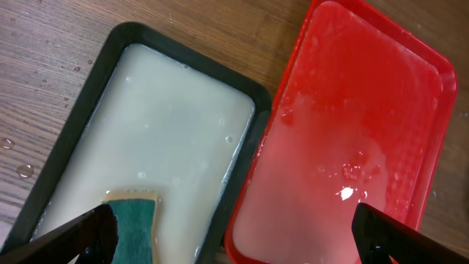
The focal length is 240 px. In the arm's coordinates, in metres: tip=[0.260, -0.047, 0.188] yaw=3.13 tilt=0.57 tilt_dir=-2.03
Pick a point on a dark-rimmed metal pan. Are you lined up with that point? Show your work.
Dark-rimmed metal pan: at (102, 54)
Where the gripper would land: (189, 168)
Gap right in the picture ≈ -0.093 m
Gap up in the picture ≈ 0.120 m
Picture right, in the arm's axes = (cos(yaw), sin(yaw)) = (cos(3.13), sin(3.13)) = (-1.000, 0.012)
Picture up, in the arm's axes = (-sin(yaw), cos(yaw)) = (-0.012, -1.000)
Move = gap right * picture right + gap up * picture up = -0.093 * (-1.000, 0.012) + 0.120 * (-0.012, -1.000) = (0.092, -0.121) m
Goal = tip + move = (0.260, -0.047) + (0.092, -0.121) = (0.352, -0.168) m
Length of the move = sqrt(0.092^2 + (-0.121)^2) = 0.152 m
Lined up (within 0.02 m)? 0.152 >= 0.02, so no
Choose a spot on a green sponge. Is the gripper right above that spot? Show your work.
Green sponge: at (135, 215)
Where the gripper would land: (189, 168)
Gap right in the picture ≈ -0.058 m
Gap up in the picture ≈ -0.050 m
Picture right, in the arm's axes = (cos(yaw), sin(yaw)) = (cos(3.13), sin(3.13)) = (-1.000, 0.012)
Picture up, in the arm's axes = (-sin(yaw), cos(yaw)) = (-0.012, -1.000)
Move = gap right * picture right + gap up * picture up = -0.058 * (-1.000, 0.012) + (-0.050) * (-0.012, -1.000) = (0.059, 0.049) m
Goal = tip + move = (0.260, -0.047) + (0.059, 0.049) = (0.319, 0.002) m
Length of the move = sqrt(0.059^2 + 0.049^2) = 0.077 m
Lined up (within 0.02 m)? 0.077 >= 0.02, so no
